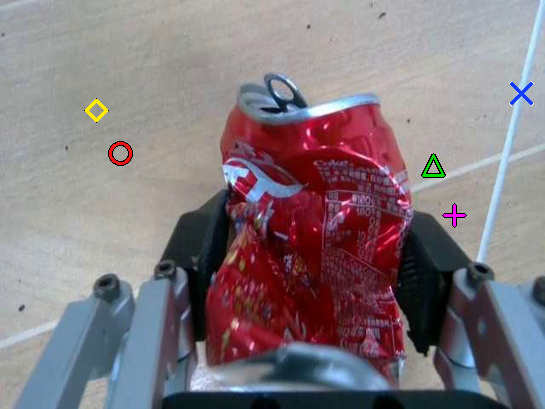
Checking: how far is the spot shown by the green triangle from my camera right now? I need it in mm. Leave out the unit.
140

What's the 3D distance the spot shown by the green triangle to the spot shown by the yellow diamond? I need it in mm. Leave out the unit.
178

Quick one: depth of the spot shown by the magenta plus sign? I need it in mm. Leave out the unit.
135

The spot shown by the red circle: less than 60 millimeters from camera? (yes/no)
no

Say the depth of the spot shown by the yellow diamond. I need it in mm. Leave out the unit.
144

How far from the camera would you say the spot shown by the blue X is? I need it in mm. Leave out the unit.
148

